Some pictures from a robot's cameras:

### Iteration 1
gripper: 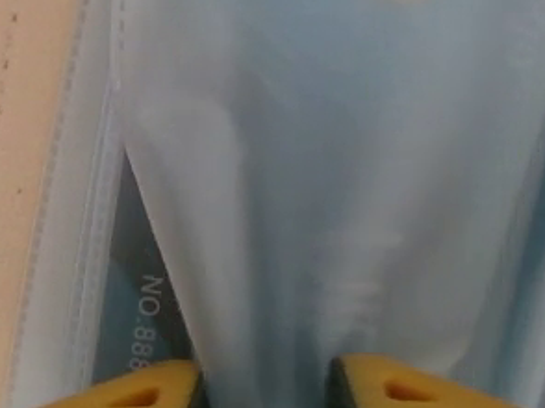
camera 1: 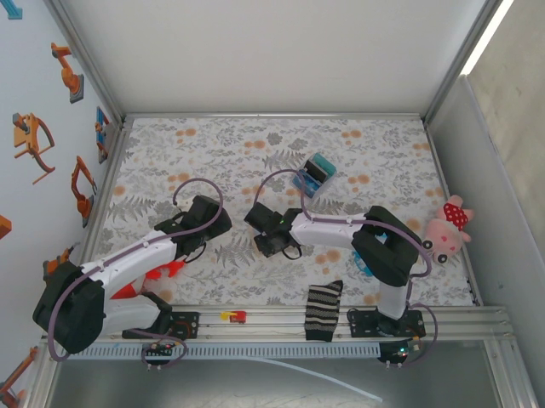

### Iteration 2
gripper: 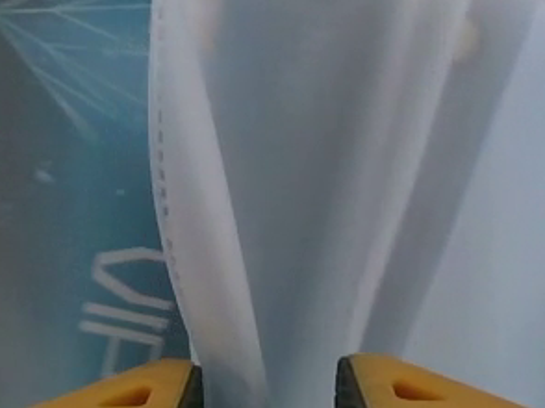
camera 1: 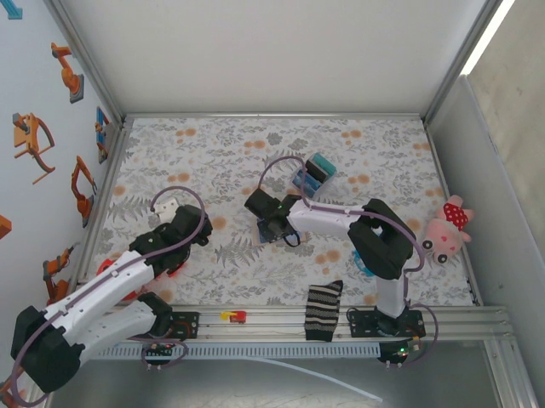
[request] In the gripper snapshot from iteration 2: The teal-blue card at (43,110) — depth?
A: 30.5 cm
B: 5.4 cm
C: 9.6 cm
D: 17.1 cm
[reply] C

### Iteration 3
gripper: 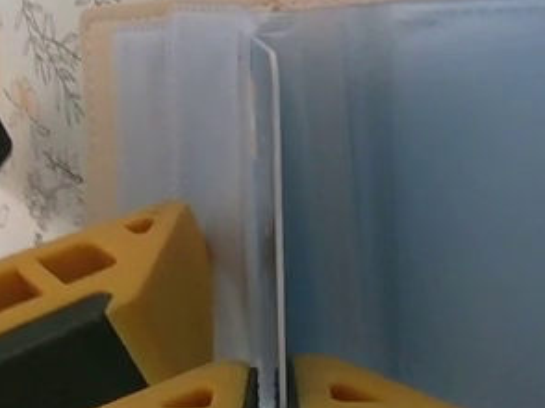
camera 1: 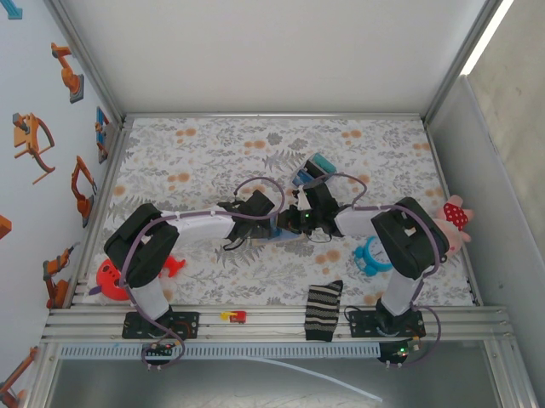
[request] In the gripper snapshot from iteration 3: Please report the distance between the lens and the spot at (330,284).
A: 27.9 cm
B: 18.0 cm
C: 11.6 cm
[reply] C
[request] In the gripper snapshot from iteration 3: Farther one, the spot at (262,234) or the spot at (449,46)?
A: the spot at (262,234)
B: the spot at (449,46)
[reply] A
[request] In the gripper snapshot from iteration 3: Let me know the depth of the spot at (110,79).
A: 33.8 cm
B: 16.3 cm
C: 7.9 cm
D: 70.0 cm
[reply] B
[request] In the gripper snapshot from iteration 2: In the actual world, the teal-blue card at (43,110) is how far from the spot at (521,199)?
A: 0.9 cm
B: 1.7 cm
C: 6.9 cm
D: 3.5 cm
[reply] C
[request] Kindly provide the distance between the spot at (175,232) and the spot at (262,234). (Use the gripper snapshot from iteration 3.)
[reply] 1.5 cm
